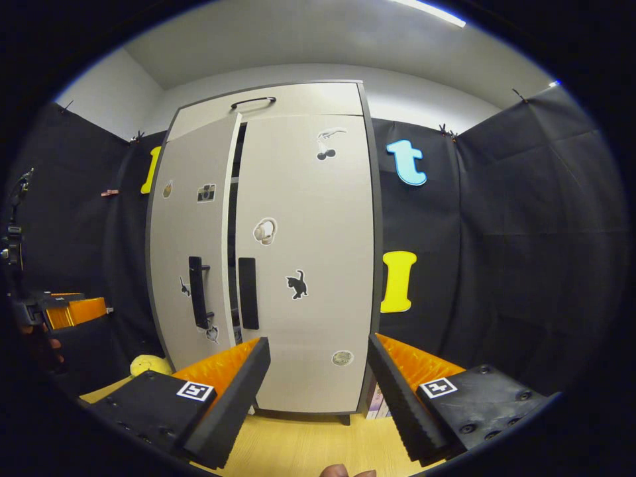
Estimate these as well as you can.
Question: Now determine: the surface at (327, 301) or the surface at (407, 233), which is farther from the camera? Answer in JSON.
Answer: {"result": "surface at (407, 233)"}

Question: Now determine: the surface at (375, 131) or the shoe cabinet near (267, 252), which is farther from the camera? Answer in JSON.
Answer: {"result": "surface at (375, 131)"}

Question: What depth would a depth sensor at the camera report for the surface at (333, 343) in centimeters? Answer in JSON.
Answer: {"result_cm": 36.2}

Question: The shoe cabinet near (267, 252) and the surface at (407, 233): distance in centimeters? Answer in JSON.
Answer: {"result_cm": 76.1}

